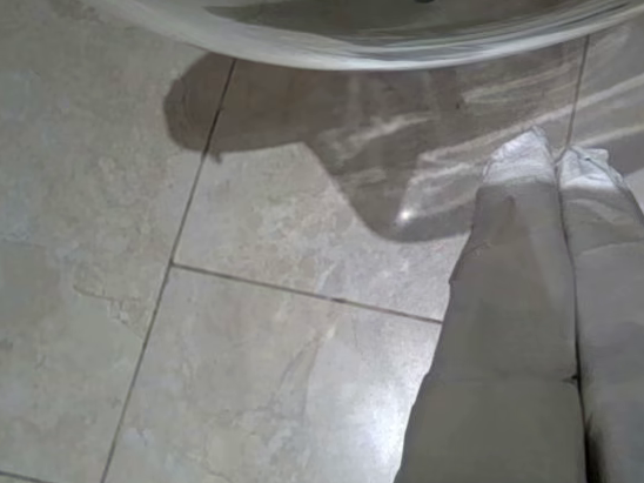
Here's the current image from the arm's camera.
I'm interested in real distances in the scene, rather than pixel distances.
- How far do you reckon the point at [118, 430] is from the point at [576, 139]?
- 49.9 cm
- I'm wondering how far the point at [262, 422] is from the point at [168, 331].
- 12.0 cm
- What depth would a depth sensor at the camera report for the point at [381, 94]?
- 75.3 cm
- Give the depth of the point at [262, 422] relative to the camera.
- 71.2 cm
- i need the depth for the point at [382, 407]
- 69.4 cm
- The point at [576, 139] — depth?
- 71.3 cm
